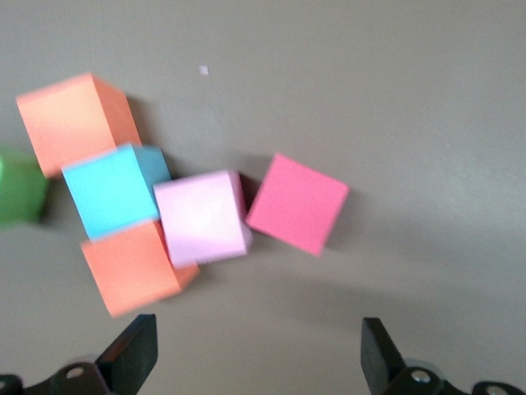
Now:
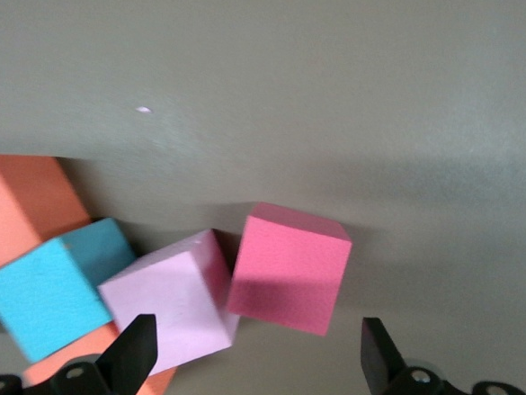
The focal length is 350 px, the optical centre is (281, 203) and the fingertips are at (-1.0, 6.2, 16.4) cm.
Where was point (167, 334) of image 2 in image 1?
[198, 235]
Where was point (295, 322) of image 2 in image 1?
[296, 240]
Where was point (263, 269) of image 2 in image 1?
[280, 196]
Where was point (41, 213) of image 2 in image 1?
[115, 129]
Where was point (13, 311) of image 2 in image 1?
[82, 196]
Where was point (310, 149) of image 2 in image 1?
[325, 124]
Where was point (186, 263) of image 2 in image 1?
[224, 182]
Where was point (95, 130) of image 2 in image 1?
[162, 79]
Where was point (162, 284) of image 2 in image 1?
[202, 196]
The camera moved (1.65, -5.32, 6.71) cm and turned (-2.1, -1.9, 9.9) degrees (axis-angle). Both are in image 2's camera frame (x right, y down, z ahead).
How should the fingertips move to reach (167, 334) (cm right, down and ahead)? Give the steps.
In image 1: (198, 235)
Lens distortion: small
Without the rotation = (198, 235) rotated by (2.1, 1.9, -9.9) degrees = (216, 235)
Parallax in y = 235 - 334 = -99 px
Pixels from centre = 235 - 203 = 32 px
Depth = (focal length * move down - pixels from centre * move ahead) / parallax = (350 * (-5.32) - 32 * 6.71) / (-99) = (-1862 - 214.72) / (-99) = -2076.72 / (-99) = 21.0 cm
Right of the camera = (x - centre x) * depth / focal length = (167 - 281) * 21.0 / 350 = -6.8 cm
Down from the camera = (y - centre y) * depth / focal length = (334 - 203) * 21.0 / 350 = 7.9 cm
Offset = (right, down, depth) - fingertips = (-6.8, 7.9, 21.0) - (-1.0, 6.2, 16.4) = (-5.8, 1.7, 4.6) cm
Between the fingers? no
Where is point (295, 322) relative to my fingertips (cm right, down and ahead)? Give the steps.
In image 1: (296, 240)
Lens distortion: small
Without the rotation = (296, 240) rotated by (2.1, 1.9, -9.9) degrees = (313, 223)
Parallax in y = 223 - 322 = -99 px
Pixels from centre = 223 - 203 = 20 px
Depth = (focal length * move down - pixels from centre * move ahead) / parallax = (350 * (-5.32) - 20 * 6.71) / (-99) = (-1862 - 134.2) / (-99) = -1996.2 / (-99) = 20.2 cm
Right of the camera = (x - centre x) * depth / focal length = (295 - 281) * 20.2 / 350 = 0.8 cm
Down from the camera = (y - centre y) * depth / focal length = (322 - 203) * 20.2 / 350 = 6.9 cm
Offset = (right, down, depth) - fingertips = (0.8, 6.9, 20.2) - (-1.0, 6.2, 16.4) = (1.8, 0.7, 3.8) cm
Between the fingers? no
